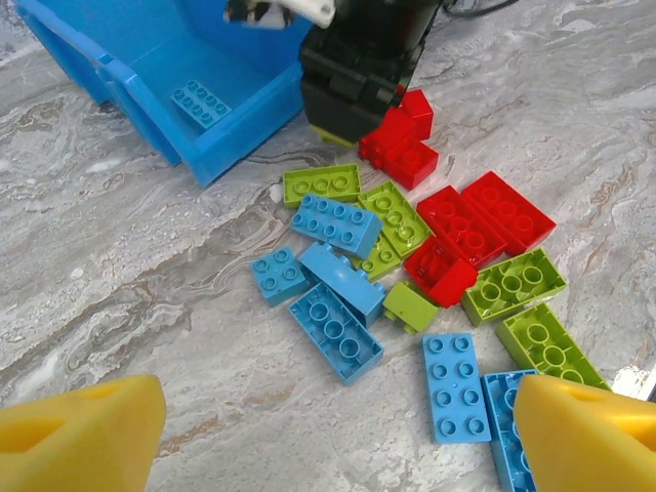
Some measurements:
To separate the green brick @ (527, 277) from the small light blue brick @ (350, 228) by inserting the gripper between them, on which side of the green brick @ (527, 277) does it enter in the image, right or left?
left

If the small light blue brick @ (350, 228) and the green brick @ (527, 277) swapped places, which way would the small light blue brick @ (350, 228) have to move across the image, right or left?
right

